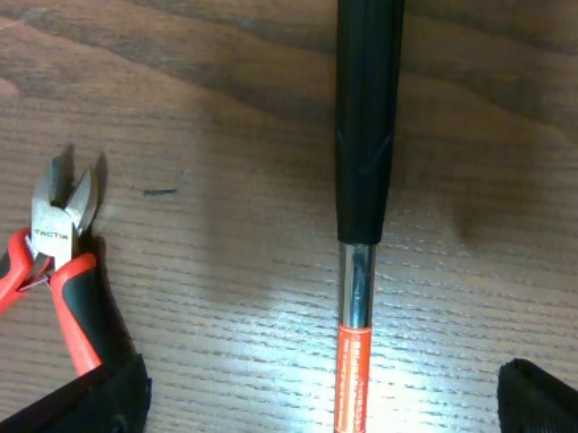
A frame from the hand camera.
Query: would 0.6 inches of forward travel leave the gripper short of the screwdriver
Result: yes
Query: How far would my fingertips travel in a straight line to get to the pliers?
Result: 3.6 inches
Query: What two moves in the plane perpendicular to the gripper's axis would put the TCP in line with the screwdriver?
Result: right: 0.4 inches, up: 1.5 inches
